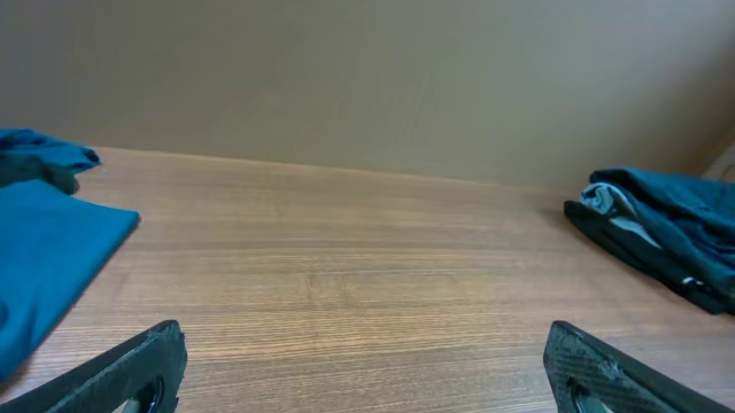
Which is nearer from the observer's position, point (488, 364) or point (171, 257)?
point (488, 364)

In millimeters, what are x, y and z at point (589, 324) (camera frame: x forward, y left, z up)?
(414, -247, -130)

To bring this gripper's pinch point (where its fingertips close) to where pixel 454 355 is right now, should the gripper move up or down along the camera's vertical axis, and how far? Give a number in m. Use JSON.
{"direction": "down", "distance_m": 0.099}

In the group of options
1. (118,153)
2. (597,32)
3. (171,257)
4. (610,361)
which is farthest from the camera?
(597,32)

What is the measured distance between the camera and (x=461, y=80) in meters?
0.613

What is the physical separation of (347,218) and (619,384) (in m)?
0.443

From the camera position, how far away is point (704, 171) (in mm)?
882

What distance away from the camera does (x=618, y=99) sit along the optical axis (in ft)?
2.326

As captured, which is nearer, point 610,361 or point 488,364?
point 610,361

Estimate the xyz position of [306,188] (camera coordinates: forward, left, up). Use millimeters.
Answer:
(553, 93, 28)

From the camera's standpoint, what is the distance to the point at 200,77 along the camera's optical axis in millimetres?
517

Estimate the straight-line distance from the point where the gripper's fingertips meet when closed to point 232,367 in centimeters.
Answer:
22.6

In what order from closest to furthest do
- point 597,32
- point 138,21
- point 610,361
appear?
point 610,361, point 138,21, point 597,32

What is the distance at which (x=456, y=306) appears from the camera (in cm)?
39.3

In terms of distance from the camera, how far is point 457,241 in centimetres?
51.1

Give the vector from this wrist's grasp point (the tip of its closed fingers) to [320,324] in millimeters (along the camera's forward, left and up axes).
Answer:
(238, 42, -70)

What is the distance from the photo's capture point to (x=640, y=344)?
15.77 inches

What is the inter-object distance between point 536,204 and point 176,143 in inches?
24.54

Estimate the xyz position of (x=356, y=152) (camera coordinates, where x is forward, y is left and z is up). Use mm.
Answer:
(637, 21, 95)

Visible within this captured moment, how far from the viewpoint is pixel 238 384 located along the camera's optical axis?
266mm

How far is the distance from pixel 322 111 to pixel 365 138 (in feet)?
0.285

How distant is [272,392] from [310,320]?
0.077 metres

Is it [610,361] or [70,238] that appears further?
[70,238]

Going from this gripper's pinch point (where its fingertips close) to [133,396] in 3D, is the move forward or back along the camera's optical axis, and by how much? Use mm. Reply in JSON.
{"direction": "back", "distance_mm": 19}

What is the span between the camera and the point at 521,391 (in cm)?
31.4

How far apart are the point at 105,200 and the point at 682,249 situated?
29.05 inches

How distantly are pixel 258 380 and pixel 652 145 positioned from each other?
910 mm
